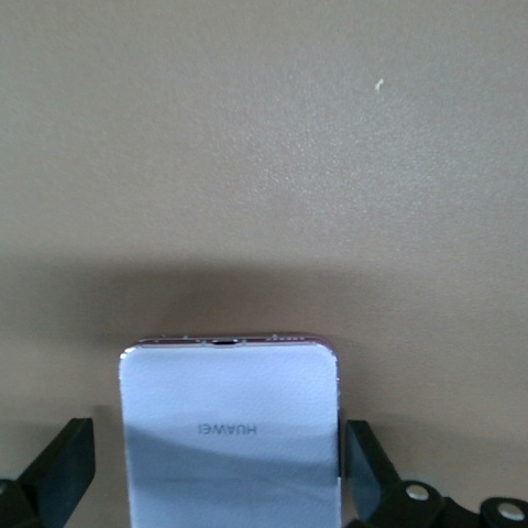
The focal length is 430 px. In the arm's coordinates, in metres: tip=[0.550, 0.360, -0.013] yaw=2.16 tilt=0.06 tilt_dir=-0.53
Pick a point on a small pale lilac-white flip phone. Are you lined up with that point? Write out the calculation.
Small pale lilac-white flip phone: pixel (233, 435)
Where the gripper would land: (219, 429)
Error right in the image ≈ 0.007 m
Error up in the image ≈ 0.010 m
Image right, in the arm's axes = (cos(yaw), sin(yaw)) = (cos(2.16), sin(2.16)) = (-0.556, 0.831)
Image up, in the arm's axes = (-sin(yaw), cos(yaw)) = (-0.831, -0.556)
Move = error right × image right + error up × image up = 0.007 × (-0.556, 0.831) + 0.010 × (-0.831, -0.556) = (-0.012, 0.000) m
New position = tip + move = (0.550, 0.360) + (-0.012, 0.000) = (0.538, 0.360) m
Distance to move = √((-0.012)² + 0.000²) = 0.012 m
Lined up (within 0.02 m)? 0.012 < 0.02, so yes
